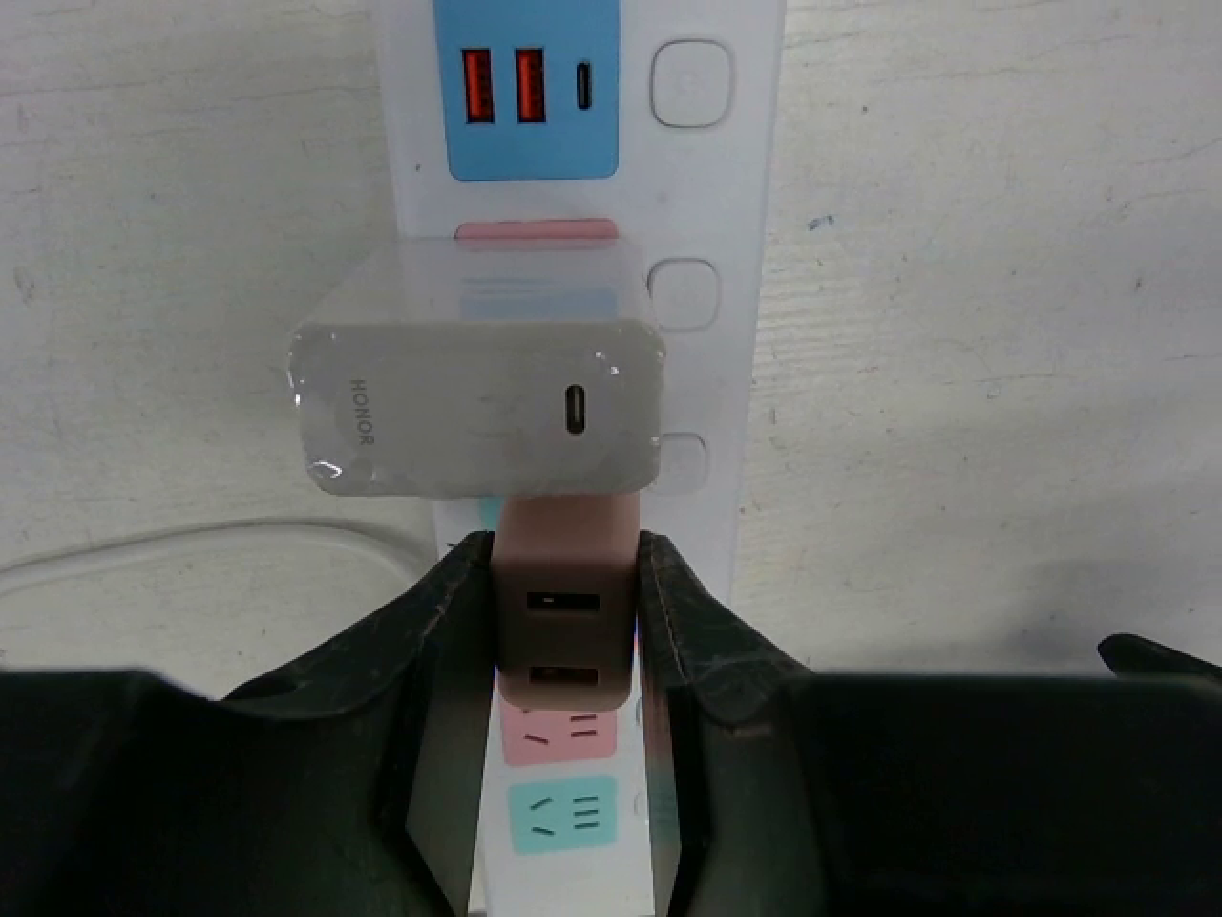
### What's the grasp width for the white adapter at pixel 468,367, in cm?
5.3 centimeters

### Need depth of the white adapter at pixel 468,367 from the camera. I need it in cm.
10.8 centimeters

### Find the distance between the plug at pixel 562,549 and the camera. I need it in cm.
12.7 centimeters

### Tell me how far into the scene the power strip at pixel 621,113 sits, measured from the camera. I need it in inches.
5.7 inches

